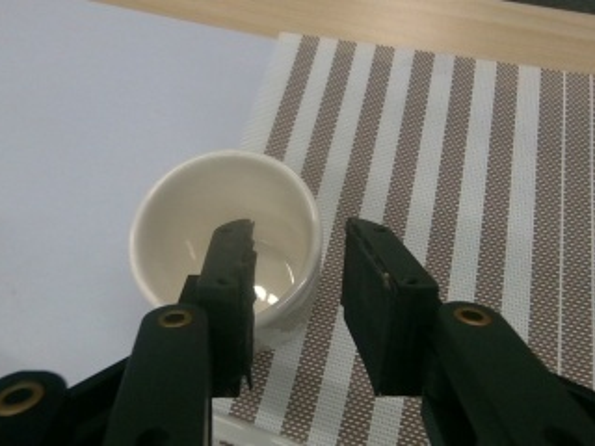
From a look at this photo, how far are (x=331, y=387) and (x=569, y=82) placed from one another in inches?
8.09

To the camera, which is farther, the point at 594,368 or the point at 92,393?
the point at 594,368

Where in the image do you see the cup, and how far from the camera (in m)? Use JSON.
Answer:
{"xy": [186, 212], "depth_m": 0.146}

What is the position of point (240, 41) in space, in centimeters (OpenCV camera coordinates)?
(-3.6, -11.5, 25.4)

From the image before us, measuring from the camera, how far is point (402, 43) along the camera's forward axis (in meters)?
0.25

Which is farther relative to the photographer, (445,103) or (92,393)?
(445,103)

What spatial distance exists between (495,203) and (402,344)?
0.496 ft

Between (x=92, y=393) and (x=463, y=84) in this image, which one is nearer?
(x=92, y=393)

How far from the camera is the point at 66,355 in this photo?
7.08 inches

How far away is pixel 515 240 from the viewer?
196 mm

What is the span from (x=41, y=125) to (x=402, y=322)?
0.821ft

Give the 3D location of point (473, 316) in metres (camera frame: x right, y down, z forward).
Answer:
(0.031, 0.017, 0.074)

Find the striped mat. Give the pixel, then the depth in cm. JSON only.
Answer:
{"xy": [473, 186], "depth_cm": 20.8}

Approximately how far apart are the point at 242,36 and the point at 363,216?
145mm

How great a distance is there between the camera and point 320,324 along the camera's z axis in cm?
18.3

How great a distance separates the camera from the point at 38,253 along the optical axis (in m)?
0.20

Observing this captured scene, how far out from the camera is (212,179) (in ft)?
0.48

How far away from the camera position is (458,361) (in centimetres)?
6.4

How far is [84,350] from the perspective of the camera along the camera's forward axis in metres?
0.18
